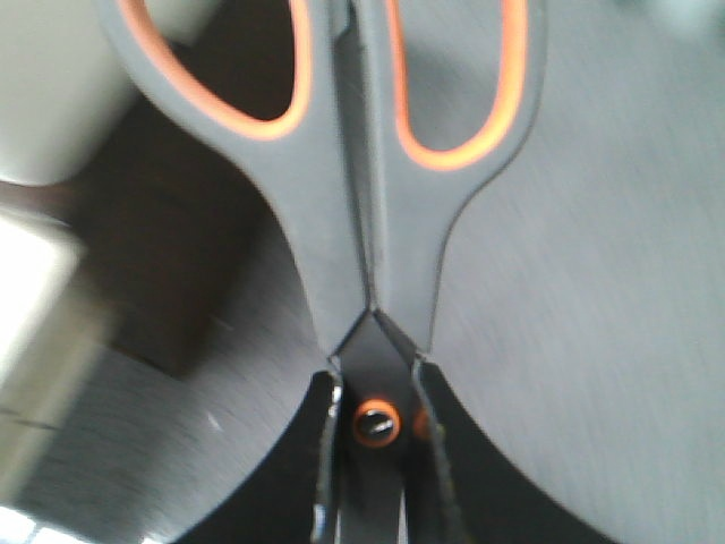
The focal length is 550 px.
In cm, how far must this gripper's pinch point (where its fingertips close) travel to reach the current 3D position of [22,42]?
14.2

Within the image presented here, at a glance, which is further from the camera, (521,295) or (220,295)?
(521,295)

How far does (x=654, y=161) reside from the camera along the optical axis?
18.85 inches

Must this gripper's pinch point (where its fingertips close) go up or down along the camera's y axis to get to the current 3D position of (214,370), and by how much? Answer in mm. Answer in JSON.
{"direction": "down", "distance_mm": 39}

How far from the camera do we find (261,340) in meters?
0.370

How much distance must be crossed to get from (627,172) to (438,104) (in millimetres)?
168

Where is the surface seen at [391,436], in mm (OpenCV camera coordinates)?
(4, 30, 95)

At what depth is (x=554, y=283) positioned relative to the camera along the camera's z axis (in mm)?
415

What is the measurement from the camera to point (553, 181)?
45.9 cm

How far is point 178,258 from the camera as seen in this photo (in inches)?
10.24

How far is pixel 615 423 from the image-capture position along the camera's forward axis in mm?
372

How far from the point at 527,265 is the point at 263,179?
0.350 metres

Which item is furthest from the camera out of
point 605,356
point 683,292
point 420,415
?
point 683,292

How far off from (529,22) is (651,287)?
0.375 metres

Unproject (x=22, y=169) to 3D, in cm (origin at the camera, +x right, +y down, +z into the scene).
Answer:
(-10.1, -2.6, 16.3)

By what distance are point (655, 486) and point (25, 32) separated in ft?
1.321

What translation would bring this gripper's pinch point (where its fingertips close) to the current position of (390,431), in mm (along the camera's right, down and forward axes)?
(3, -3, -22)

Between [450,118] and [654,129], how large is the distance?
18.3 cm

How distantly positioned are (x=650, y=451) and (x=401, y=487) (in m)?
0.348

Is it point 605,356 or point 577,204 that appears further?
point 577,204

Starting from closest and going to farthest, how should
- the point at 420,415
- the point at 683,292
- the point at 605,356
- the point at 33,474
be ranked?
the point at 420,415 < the point at 33,474 < the point at 605,356 < the point at 683,292

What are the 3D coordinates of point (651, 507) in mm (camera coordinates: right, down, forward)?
(179, 155, 351)

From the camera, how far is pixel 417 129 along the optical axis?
46.9cm

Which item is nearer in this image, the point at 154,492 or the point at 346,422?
the point at 346,422

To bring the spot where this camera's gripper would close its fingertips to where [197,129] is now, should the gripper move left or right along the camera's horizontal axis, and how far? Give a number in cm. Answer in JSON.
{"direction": "left", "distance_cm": 2.9}

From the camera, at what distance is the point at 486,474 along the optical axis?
2.95 inches

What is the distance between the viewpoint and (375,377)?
108mm
